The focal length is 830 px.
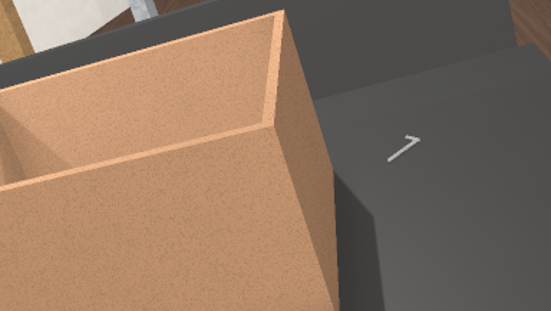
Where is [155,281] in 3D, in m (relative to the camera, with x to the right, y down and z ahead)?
(-0.113, 0.120, 0.783)

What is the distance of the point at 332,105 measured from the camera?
122.6 cm

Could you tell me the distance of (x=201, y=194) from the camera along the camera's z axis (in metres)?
0.734

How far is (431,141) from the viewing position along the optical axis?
3.466ft

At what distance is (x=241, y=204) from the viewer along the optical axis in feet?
2.418

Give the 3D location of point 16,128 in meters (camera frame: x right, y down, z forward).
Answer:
(-0.333, -0.035, 1.038)

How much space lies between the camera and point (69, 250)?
77.0 cm

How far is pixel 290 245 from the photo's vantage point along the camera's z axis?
2.479ft

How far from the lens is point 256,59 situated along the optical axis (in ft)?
3.219

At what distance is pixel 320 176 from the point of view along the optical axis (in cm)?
92.3

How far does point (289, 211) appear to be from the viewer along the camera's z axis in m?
0.738
